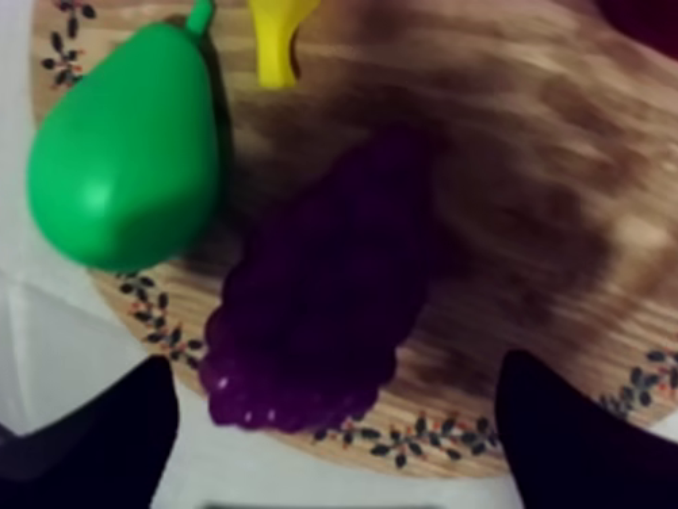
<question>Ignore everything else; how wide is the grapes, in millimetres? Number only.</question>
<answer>57</answer>
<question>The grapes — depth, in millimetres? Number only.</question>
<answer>145</answer>
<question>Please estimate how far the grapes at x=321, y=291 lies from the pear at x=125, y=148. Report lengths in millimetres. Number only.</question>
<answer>70</answer>
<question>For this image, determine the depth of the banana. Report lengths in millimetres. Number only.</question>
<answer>149</answer>
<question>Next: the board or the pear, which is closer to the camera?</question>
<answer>pear</answer>
